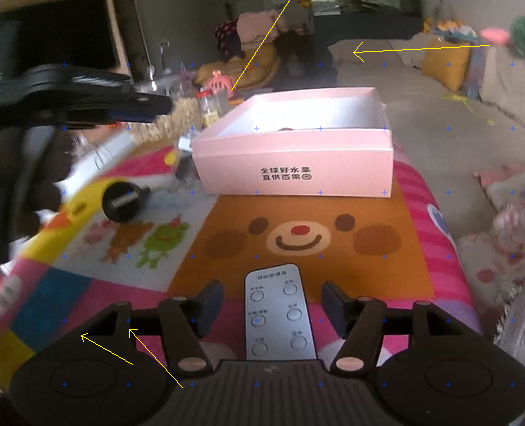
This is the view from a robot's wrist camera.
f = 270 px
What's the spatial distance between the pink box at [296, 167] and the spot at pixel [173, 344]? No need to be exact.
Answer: ~20 cm.
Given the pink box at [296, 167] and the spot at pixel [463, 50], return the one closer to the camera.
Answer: The pink box at [296, 167].
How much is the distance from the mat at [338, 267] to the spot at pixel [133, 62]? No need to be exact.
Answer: ~328 cm.
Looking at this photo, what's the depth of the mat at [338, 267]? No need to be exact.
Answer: ~18 cm.
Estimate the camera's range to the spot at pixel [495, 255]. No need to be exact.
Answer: ~21 cm.
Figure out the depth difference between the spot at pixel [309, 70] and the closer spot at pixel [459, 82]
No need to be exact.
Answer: ~259 cm.
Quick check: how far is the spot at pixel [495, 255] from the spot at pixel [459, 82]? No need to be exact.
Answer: ~112 cm.
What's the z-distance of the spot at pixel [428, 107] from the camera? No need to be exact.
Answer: ~67 cm.
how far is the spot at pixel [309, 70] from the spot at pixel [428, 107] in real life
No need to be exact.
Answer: ~328 cm.
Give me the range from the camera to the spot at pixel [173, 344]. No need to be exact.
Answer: ~6 cm.
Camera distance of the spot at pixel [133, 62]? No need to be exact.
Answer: ~245 cm.
